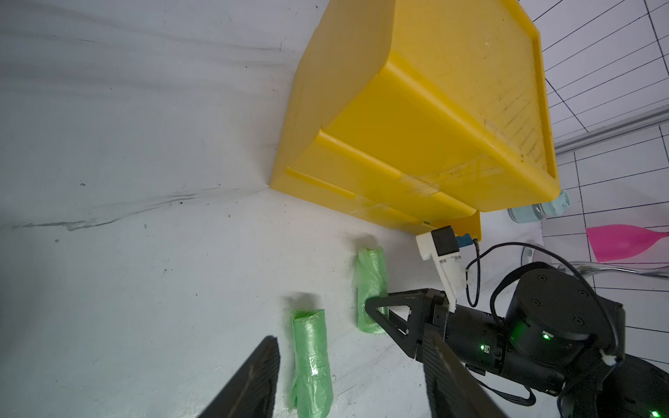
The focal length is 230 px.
* **required lateral move for the green roll at (370, 276):** right
* **TCP to the green roll at (370, 276) along tool axis (mm):** 184
